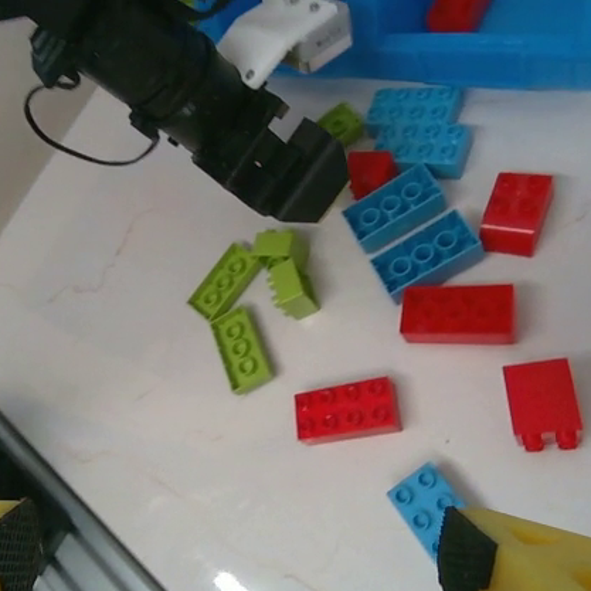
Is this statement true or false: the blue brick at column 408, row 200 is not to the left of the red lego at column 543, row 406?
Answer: false
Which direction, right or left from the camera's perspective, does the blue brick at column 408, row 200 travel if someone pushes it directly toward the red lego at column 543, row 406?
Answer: right
